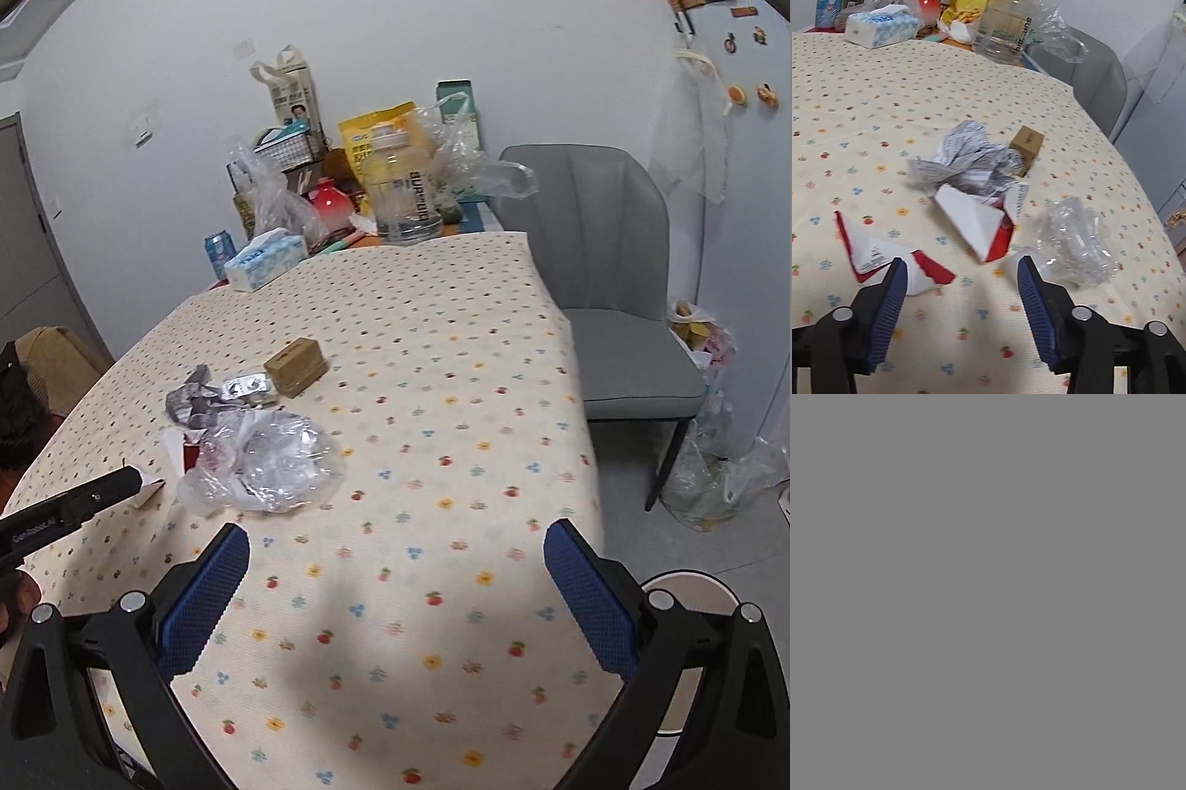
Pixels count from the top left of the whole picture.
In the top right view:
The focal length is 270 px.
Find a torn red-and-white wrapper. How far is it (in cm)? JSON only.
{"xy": [869, 256], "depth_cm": 15.9}
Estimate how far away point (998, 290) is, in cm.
16.7
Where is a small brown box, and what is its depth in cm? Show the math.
Pixel: (1027, 142)
Endpoints: (1009, 144), (1036, 157)
Span in pixels = √((1036 - 1009)² + (157 - 144)²) = 30 px
Real span ≈ 2.8 cm
Distance from the camera = focal length · real span / span in pixels = 270 · 2.8 / 30 = 25.2 cm
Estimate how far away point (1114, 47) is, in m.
0.934
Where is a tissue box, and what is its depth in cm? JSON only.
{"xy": [880, 26], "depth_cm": 41.2}
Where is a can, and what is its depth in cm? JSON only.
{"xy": [829, 5], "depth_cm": 46.9}
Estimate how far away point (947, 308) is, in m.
0.150
